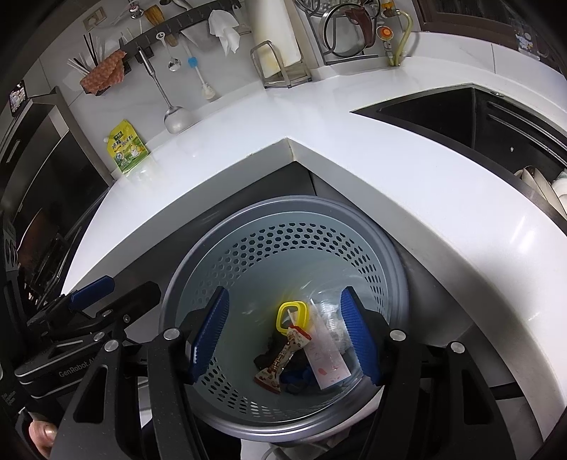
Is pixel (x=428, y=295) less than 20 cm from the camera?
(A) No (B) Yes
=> (B)
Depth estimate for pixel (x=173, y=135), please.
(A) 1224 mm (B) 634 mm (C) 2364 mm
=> (B)
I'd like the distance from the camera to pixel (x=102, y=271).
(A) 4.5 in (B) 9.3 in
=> (B)
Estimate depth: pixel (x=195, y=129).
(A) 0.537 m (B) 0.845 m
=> (A)
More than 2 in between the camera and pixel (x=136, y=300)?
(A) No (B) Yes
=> (B)
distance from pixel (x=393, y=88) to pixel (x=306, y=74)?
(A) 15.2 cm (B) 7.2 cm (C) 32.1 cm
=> (C)
